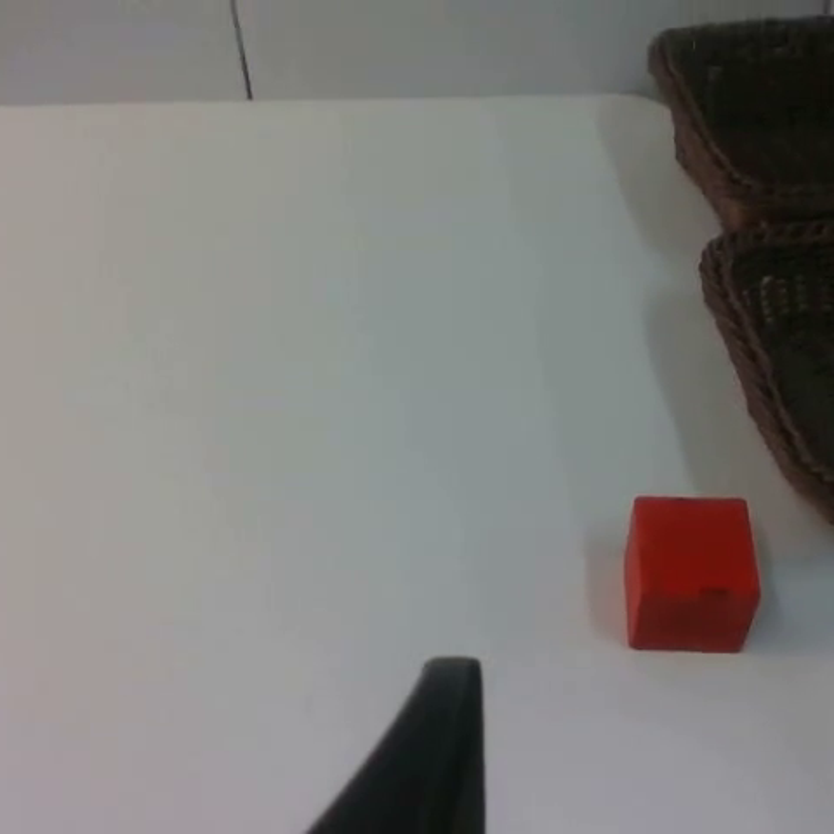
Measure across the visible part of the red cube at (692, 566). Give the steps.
Real size ≈ 6.6 cm
Opposite edges: (692, 497), (692, 650)
Size in the image = 650 - 497 = 153 px
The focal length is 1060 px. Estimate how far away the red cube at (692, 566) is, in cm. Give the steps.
Distance = focal length * real size / size in the image = 1060 * 6.6 / 153 = 45.7 cm
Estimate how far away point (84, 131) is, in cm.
71.5
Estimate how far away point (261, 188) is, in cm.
68.1
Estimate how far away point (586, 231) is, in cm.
66.3
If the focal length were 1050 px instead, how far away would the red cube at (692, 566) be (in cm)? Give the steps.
Distance = focal length * real size / size in the image = 1050 * 6.6 / 153 = 45.3 cm
